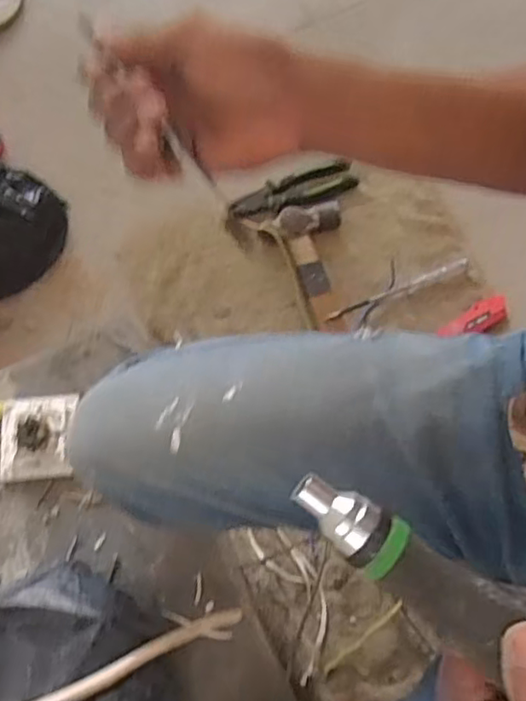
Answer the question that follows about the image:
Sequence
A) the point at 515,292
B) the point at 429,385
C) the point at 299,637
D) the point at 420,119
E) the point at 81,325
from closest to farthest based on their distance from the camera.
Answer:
the point at 420,119 < the point at 429,385 < the point at 299,637 < the point at 81,325 < the point at 515,292

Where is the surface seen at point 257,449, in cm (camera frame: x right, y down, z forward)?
(-0.4, 7.5, 48.9)

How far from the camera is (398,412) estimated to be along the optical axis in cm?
46.3

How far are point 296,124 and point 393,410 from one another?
222 mm

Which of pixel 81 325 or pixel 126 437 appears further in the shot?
pixel 81 325

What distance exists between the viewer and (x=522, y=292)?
90.7cm

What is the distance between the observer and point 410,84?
370 millimetres

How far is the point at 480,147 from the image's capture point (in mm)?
393

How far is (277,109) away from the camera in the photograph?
13.04 inches

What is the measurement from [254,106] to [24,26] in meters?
0.85

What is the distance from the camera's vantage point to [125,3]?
1047 mm

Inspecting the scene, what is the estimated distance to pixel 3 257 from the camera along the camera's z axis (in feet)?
2.69

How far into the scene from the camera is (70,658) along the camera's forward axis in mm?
545

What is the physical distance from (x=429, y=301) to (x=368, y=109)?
48.8 centimetres

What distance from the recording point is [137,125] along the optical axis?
326 mm

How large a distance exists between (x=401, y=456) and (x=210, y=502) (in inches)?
6.10

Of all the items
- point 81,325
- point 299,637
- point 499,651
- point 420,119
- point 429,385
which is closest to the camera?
point 499,651

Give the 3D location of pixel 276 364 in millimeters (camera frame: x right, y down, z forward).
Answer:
(11, 9, 499)

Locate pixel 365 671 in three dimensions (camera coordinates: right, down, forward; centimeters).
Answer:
(10.9, 34.3, 69.1)

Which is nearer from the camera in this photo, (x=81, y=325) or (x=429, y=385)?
(x=429, y=385)

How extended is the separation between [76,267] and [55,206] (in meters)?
0.09

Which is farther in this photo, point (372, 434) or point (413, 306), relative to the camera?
point (413, 306)

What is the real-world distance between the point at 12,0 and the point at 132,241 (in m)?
0.48
